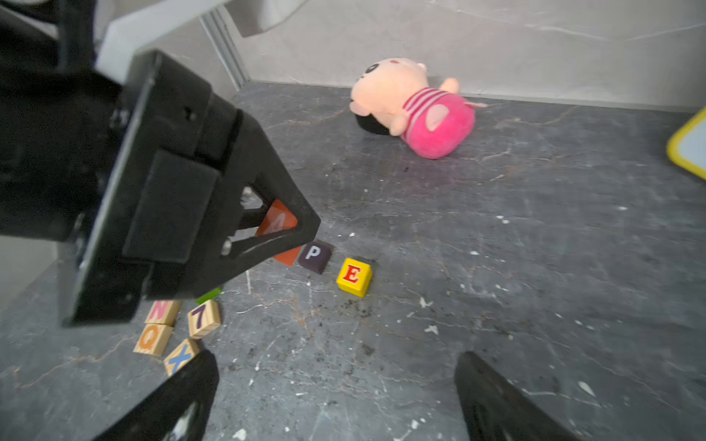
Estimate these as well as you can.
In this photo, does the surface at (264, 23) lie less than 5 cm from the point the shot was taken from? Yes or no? no
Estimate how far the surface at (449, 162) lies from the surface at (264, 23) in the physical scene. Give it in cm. 29.7 cm
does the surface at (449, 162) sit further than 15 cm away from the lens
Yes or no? yes
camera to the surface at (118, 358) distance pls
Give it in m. 0.299 m
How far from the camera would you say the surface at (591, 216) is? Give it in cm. 25.5 cm
